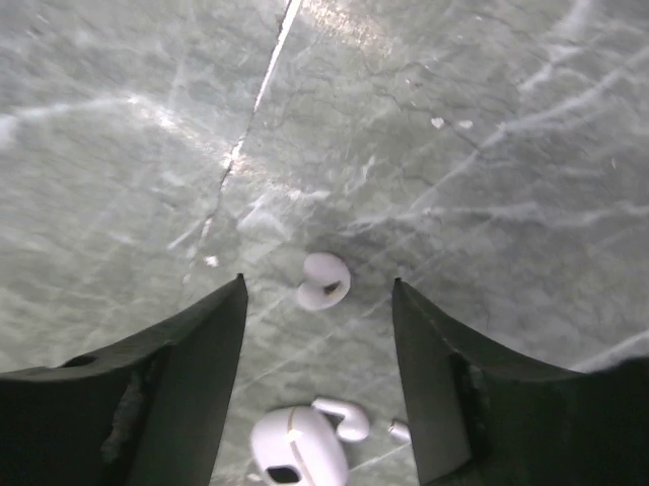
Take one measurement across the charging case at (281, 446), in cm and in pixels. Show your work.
True span: about 4.7 cm
Opposite edges: (250, 446), (341, 446)
Span in the image = 341 - 250 = 91 px
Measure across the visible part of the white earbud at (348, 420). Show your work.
True span: about 2.6 cm
Opposite edges: (329, 399), (364, 439)
Span in the image = sqrt((364 - 329)^2 + (439 - 399)^2) = 53 px
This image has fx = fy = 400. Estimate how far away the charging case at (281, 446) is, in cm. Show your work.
Distance = focal length * true span / span in the image = 400 * 4.7 / 91 = 20.7 cm
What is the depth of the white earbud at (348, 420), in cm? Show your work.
Distance = focal length * true span / span in the image = 400 * 2.6 / 53 = 19.6 cm
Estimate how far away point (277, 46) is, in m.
0.157
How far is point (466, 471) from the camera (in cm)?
7.0
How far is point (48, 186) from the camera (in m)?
0.200
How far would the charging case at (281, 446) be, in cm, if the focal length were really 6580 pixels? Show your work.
Distance = focal length * true span / span in the image = 6580 * 4.7 / 91 = 339.8 cm
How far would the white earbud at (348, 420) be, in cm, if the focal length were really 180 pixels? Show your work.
Distance = focal length * true span / span in the image = 180 * 2.6 / 53 = 8.8 cm
